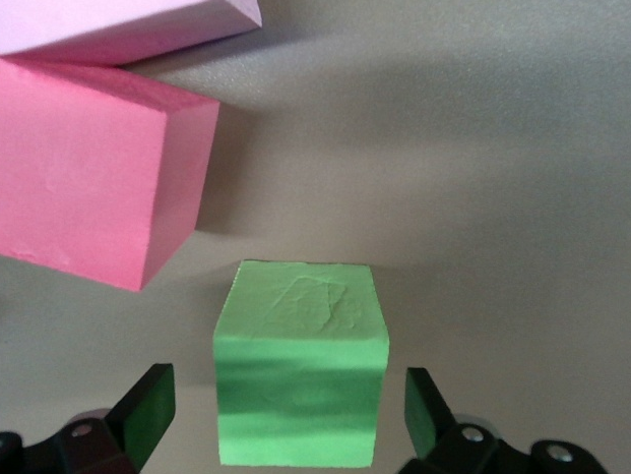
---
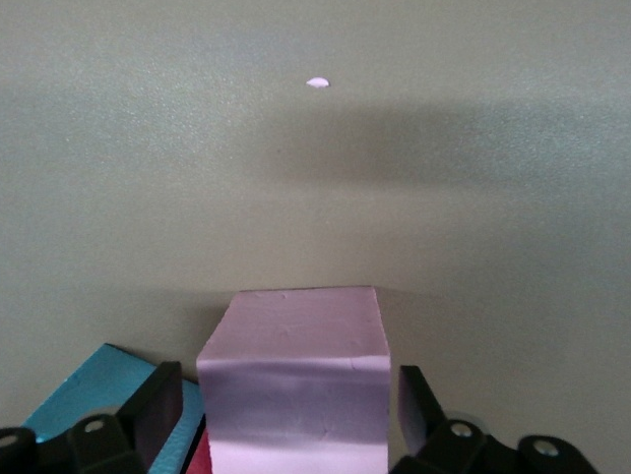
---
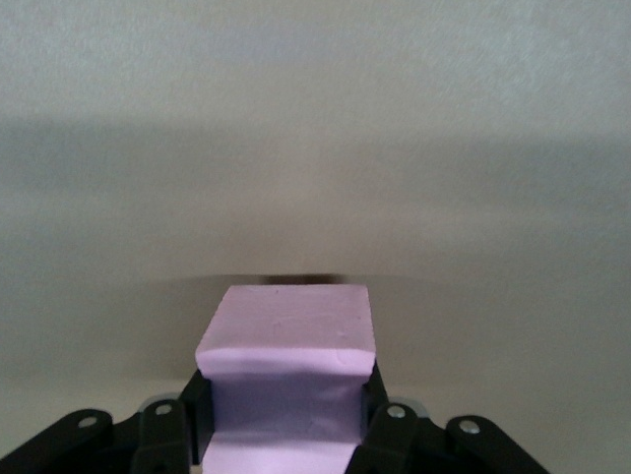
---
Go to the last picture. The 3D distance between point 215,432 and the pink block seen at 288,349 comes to 0.042 metres.
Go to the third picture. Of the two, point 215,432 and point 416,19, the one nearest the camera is point 215,432.
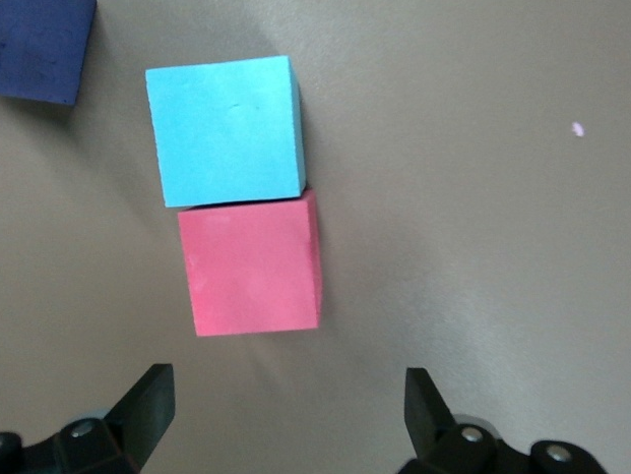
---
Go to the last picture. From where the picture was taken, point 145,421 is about 0.126 metres away.
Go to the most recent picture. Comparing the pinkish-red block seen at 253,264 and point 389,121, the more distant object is point 389,121.
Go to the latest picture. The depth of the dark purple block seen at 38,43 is 0.185 metres.
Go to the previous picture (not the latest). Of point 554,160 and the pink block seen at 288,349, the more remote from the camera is point 554,160.
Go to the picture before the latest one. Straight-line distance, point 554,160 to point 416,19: 0.092 metres.
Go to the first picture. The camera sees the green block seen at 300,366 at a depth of 0.133 metres.
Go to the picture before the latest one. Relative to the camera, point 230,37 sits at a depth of 0.167 metres.
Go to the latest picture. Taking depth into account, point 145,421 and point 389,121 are 0.186 metres apart.
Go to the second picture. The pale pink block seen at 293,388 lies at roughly 0.128 metres from the camera.
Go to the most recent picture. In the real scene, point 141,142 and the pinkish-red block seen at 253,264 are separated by 0.110 metres, point to point.
